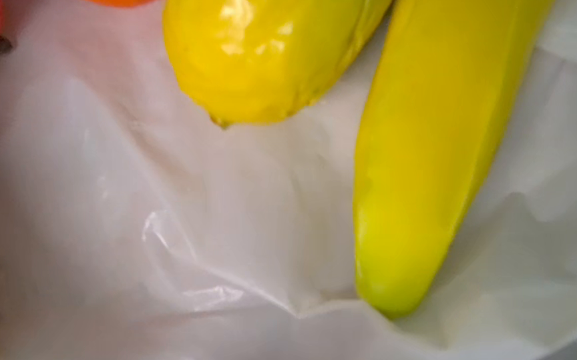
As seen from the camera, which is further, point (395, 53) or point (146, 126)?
point (146, 126)

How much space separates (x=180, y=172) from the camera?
128mm

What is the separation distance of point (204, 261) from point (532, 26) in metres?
0.094

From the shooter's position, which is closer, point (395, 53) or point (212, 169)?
point (395, 53)

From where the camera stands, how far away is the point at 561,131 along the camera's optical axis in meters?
0.112

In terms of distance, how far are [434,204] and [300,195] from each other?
0.039m

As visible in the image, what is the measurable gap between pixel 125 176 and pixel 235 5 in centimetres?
6.3

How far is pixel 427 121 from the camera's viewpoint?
0.096 metres

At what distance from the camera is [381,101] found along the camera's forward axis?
0.099m

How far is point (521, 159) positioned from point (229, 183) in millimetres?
77

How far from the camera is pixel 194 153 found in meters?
0.129

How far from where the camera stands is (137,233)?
0.421 ft

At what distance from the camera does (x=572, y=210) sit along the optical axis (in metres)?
0.110

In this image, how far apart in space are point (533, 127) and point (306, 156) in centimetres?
5.8

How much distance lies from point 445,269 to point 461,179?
1.15 inches

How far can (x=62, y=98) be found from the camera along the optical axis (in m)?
0.133

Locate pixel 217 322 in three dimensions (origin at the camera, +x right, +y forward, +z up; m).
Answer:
(-0.020, 0.124, -0.038)

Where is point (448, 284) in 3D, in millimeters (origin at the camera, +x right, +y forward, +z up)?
(42, 114, -26)

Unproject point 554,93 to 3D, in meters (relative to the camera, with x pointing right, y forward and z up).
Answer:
(0.066, 0.113, 0.020)

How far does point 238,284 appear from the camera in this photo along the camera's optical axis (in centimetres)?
12.2

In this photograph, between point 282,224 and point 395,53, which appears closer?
point 395,53
